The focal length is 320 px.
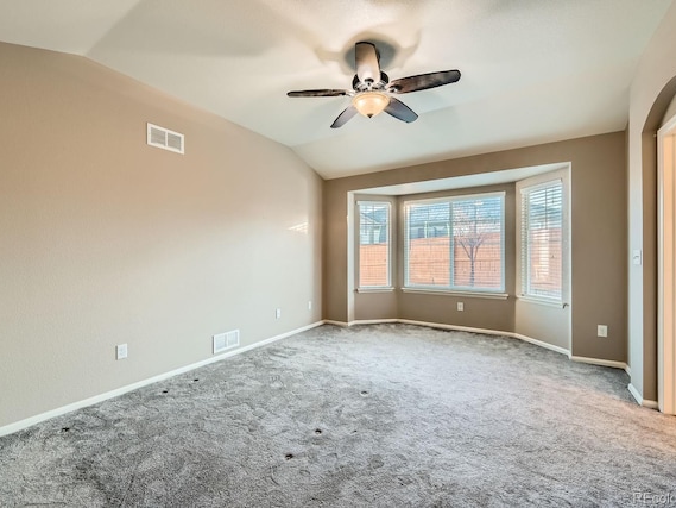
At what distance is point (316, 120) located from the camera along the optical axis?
4021 mm

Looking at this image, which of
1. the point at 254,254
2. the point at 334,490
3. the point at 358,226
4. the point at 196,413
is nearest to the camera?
the point at 334,490

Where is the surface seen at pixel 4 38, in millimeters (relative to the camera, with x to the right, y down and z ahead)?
(-2332, -1501, 2201)

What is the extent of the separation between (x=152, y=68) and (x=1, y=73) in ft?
3.30

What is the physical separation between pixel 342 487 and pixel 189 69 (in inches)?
132

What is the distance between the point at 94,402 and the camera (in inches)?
105

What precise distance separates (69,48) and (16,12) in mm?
525

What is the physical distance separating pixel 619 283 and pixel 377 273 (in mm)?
3244

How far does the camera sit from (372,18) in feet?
7.26

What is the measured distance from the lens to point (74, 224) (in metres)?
2.59

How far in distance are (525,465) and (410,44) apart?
2960mm

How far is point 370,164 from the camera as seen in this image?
5165 millimetres

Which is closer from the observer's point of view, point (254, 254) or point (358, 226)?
point (254, 254)

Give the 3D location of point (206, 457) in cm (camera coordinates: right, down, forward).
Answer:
(-82, 126, 199)

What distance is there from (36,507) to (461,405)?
2771mm

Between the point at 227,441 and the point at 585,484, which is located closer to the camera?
the point at 585,484

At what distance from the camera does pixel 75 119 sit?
2.61 m

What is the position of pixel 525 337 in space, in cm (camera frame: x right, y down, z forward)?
(266, 118, 470)

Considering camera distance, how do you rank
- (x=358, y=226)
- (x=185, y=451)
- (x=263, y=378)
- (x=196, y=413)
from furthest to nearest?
(x=358, y=226) > (x=263, y=378) > (x=196, y=413) > (x=185, y=451)

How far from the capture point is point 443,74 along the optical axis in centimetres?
236

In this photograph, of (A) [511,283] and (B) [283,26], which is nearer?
(B) [283,26]

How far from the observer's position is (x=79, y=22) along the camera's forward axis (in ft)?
7.09

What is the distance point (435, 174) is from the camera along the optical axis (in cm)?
488
